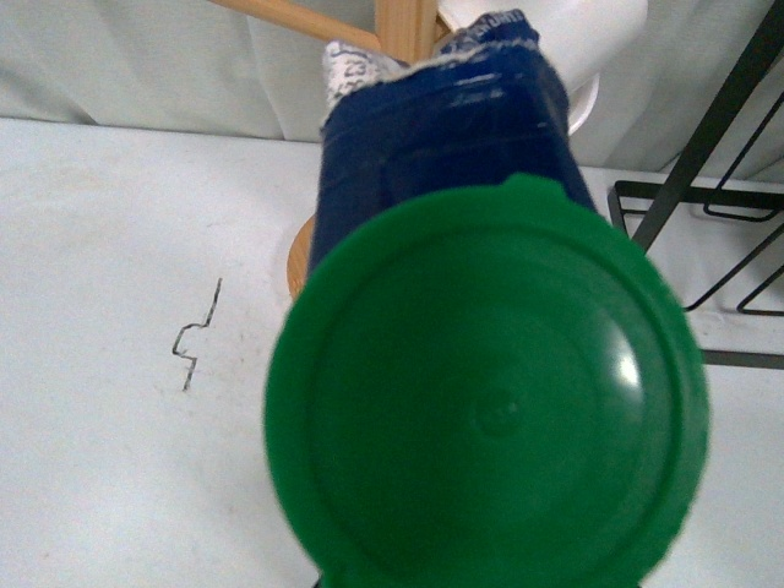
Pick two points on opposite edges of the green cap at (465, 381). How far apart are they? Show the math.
Actual size ~ 4.8 cm
Opposite edges: (268, 381), (703, 381)
Apparent size = 703 - 268 = 435 px
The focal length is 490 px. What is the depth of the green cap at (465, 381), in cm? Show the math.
Depth = focal length * actual size / apparent size = 490 * 4.8 / 435 = 5.4 cm
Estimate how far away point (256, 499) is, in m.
0.214
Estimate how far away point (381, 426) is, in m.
0.054
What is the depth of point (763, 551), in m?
0.205
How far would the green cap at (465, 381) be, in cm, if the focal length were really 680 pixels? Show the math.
Depth = focal length * actual size / apparent size = 680 * 4.8 / 435 = 7.5 cm
